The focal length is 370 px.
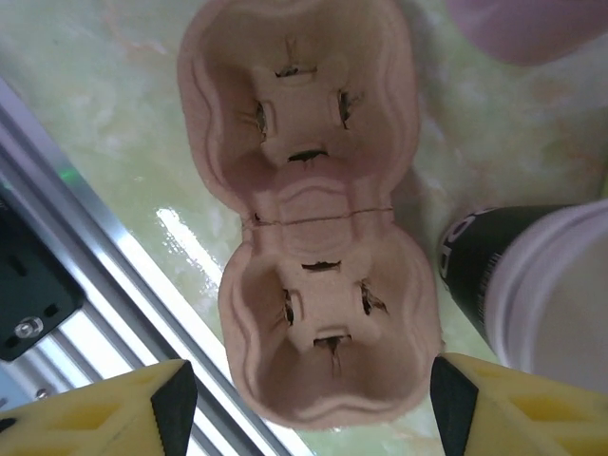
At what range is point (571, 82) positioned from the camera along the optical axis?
0.718 feet

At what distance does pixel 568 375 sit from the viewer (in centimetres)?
10.2

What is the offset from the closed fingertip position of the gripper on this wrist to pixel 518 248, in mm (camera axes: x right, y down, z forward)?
(74, -29, 39)

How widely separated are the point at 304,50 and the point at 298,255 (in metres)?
0.105

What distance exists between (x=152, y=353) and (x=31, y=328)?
0.259ft

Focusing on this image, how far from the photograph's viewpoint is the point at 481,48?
0.214 meters

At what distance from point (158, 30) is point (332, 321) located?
203 mm

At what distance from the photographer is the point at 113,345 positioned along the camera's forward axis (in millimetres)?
247

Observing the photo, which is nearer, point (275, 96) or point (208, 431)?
point (275, 96)

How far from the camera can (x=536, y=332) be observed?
109mm

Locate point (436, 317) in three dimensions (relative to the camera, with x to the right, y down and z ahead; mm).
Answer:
(62, 42, 176)

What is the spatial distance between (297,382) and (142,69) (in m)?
0.206

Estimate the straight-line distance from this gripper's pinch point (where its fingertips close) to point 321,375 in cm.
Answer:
11.5

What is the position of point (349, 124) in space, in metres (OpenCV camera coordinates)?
(0.023, -0.057, 0.202)

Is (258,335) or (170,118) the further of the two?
(170,118)

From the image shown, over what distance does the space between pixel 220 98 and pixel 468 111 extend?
0.484 ft

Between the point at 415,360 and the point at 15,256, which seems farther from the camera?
the point at 15,256

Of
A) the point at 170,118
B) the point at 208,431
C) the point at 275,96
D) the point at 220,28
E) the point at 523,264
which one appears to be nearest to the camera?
the point at 523,264

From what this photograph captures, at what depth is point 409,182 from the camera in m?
0.229

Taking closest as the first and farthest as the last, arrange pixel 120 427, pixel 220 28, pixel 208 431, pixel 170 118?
pixel 120 427
pixel 220 28
pixel 170 118
pixel 208 431

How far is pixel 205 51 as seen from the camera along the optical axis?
0.550 ft

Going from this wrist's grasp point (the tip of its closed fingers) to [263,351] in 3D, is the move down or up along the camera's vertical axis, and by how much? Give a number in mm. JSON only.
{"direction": "down", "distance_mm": 26}

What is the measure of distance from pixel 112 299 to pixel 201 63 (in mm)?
166

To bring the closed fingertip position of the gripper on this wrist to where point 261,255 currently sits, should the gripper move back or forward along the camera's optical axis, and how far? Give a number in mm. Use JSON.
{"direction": "forward", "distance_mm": 88}

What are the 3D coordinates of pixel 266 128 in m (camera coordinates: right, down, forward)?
(-0.022, -0.055, 0.204)

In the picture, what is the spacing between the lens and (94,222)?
0.779ft

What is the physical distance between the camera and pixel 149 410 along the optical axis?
70 millimetres
